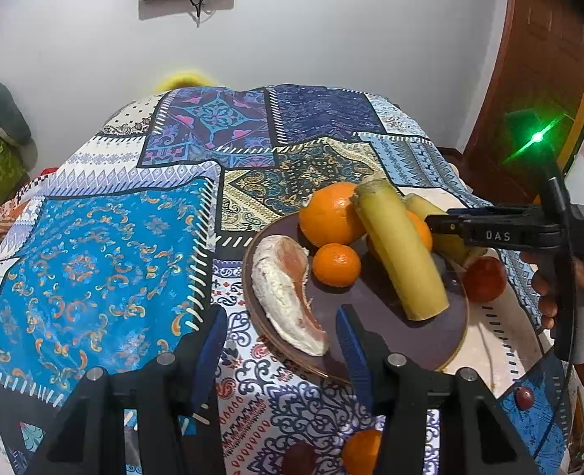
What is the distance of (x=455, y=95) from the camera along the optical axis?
140.5cm

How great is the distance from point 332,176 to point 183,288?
23.7 centimetres

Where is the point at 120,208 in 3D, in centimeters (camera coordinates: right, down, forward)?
(-19.6, -3.5, 24.3)

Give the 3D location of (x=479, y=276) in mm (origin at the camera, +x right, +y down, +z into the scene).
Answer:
(184, 36, 198)

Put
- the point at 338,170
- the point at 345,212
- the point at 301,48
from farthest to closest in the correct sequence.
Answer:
the point at 301,48 → the point at 338,170 → the point at 345,212

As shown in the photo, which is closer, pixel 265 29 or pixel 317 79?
pixel 265 29

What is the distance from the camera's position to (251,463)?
0.345ft

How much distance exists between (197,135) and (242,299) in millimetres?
267

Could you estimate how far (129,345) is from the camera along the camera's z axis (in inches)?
5.81

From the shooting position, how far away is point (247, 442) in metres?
0.115

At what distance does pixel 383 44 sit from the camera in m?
1.035

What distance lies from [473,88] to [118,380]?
2354 mm

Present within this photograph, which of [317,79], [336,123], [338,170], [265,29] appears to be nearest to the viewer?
[338,170]

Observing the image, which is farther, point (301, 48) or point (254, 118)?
point (301, 48)

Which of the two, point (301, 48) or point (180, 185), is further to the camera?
point (301, 48)

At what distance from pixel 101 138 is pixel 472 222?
464 millimetres

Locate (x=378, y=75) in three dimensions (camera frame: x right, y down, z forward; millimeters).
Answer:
(503, -927, 1189)

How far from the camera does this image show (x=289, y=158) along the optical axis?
0.351 metres

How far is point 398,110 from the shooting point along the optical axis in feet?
1.516

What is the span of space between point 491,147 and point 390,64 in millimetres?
1085

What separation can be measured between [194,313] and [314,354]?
0.085 metres

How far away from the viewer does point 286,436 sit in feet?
0.408

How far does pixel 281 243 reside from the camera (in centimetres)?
19.4
